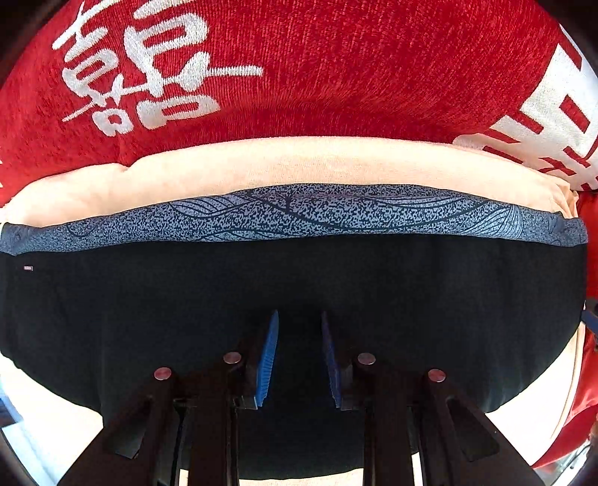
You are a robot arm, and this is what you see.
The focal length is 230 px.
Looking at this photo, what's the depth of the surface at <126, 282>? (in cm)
Around 15.0 cm.
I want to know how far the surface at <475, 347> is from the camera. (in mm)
That's 122 mm.
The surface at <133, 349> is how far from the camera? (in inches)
Maybe 5.2 in.
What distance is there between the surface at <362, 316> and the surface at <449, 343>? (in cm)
6.8 cm
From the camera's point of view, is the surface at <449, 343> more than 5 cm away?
yes
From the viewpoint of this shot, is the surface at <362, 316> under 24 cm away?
yes
